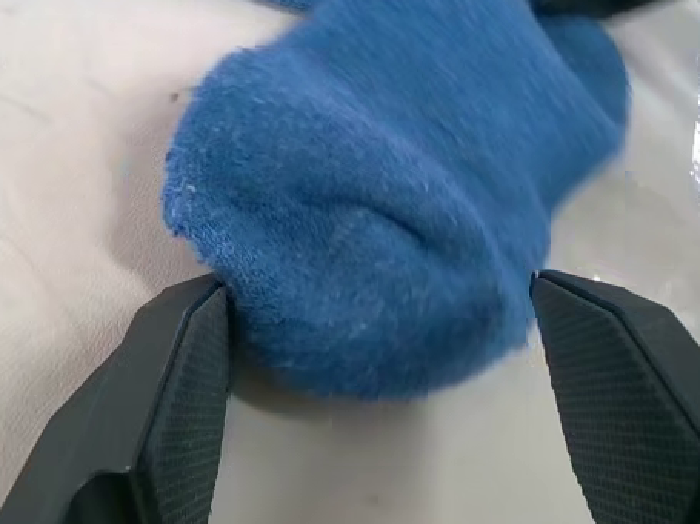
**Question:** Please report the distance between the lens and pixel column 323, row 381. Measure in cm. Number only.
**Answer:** 10.0

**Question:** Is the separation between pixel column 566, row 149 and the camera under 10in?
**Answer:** Yes.

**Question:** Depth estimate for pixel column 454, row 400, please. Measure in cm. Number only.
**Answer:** 10.6

